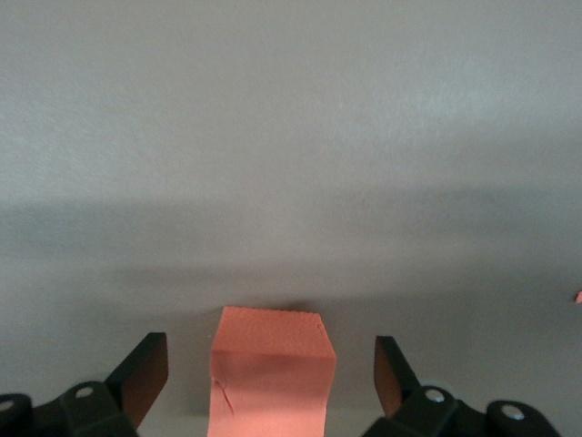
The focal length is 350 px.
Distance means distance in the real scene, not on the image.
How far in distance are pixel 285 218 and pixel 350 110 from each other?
0.237ft

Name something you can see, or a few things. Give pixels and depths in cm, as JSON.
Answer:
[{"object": "small matte orange foam-like cube", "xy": [271, 373], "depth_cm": 15.6}]

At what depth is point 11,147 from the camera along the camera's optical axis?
7.52 inches

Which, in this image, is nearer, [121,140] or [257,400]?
[257,400]

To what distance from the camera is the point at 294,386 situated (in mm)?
157

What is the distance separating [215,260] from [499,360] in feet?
0.633

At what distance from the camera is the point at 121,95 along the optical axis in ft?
0.629

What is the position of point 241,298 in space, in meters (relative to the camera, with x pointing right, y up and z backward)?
(-0.031, -0.045, -0.209)

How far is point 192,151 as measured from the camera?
0.198 metres

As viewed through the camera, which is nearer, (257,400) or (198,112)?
(257,400)

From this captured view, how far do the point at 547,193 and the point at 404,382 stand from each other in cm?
17.2

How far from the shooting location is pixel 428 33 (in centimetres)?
20.0

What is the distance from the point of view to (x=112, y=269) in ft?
0.664

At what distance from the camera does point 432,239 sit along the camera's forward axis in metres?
0.214

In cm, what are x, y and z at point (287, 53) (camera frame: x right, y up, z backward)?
(-0.3, 9.4, -19.5)

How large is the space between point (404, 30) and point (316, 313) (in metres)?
0.171

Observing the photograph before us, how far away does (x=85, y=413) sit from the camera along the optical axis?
3.68 inches

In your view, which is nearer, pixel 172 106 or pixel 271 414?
pixel 271 414
